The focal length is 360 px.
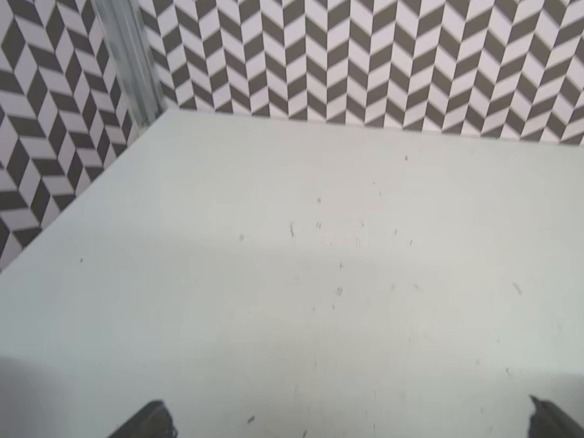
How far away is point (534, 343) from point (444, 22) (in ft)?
1.008

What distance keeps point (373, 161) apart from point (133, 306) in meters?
0.255

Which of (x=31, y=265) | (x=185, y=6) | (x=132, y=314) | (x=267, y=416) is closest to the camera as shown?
(x=267, y=416)

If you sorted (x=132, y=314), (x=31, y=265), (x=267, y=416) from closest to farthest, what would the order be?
(x=267, y=416) < (x=132, y=314) < (x=31, y=265)

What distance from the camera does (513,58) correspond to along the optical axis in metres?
0.372

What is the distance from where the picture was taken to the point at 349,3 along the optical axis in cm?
37.3

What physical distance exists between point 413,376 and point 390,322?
0.035 m

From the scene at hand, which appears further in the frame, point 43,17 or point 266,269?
point 43,17

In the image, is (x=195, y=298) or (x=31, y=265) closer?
(x=195, y=298)

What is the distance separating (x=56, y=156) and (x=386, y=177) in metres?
0.325

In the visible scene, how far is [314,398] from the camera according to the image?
0.210 metres

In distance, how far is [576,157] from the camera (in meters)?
0.370

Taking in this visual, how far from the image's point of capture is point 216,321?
24.9 centimetres

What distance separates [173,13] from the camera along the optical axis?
0.412 meters

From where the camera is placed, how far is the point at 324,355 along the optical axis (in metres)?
0.227

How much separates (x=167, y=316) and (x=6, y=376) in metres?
0.089

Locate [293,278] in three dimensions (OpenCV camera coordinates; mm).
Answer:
(3, 41, 271)

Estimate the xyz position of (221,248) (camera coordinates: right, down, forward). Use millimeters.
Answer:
(-53, 22, 296)

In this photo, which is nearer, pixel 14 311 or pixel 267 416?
pixel 267 416

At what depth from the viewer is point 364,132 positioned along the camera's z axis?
430 millimetres

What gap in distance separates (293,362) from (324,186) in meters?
0.170

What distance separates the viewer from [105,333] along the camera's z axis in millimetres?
250

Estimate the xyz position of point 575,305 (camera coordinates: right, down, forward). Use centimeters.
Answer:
(20.1, 5.7, 24.0)
